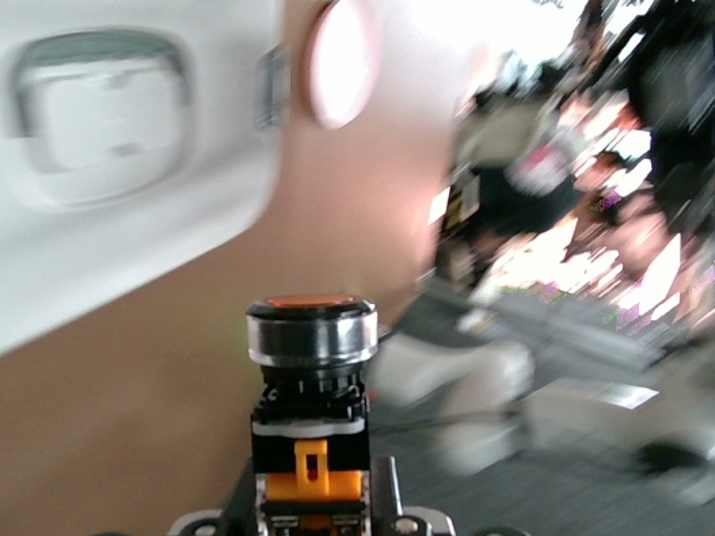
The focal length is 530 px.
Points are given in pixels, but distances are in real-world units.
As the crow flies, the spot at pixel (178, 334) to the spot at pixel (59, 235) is 38.3 centimetres.
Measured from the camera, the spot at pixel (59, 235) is 30.5 centimetres away.
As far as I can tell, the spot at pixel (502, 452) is 78.5 centimetres from the camera.
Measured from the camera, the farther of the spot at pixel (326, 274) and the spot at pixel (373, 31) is the spot at pixel (326, 274).
